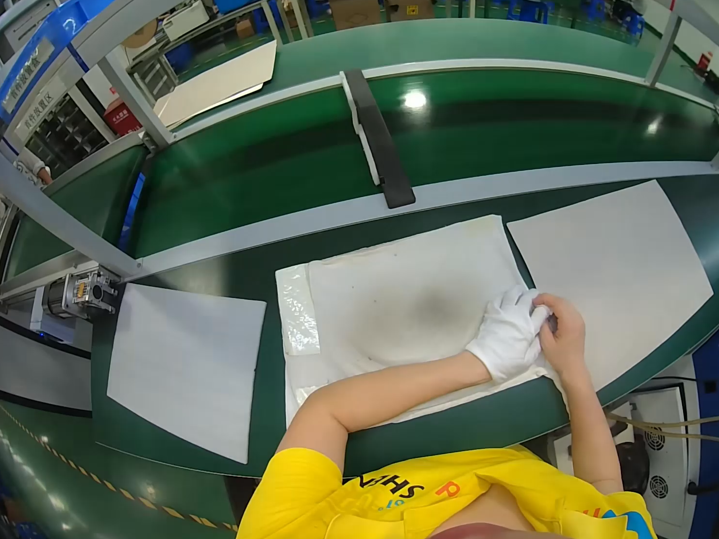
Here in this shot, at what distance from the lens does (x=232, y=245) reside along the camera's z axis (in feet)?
1.744

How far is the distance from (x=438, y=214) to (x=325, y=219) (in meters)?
0.190

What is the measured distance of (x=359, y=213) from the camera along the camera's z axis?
50.4 centimetres

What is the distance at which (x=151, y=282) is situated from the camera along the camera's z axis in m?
0.516

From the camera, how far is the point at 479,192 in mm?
478

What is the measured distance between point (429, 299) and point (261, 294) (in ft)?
0.894

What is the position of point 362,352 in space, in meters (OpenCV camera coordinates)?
(0.003, 0.118, 0.416)

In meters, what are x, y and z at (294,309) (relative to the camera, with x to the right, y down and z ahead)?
(-0.099, 0.060, 0.442)

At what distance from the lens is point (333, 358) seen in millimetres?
420

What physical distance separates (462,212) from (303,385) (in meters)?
0.374

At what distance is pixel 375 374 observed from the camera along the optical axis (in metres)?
0.391

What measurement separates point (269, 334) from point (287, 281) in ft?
0.295

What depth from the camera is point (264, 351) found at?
44.0 centimetres

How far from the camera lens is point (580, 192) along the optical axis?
449 mm

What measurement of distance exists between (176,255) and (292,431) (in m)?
0.449

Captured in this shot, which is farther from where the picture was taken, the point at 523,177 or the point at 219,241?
the point at 219,241

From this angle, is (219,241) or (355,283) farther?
(219,241)

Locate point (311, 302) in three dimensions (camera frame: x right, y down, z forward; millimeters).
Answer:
(-72, 49, 445)

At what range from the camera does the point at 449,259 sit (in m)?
0.444

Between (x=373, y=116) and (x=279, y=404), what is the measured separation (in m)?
0.569
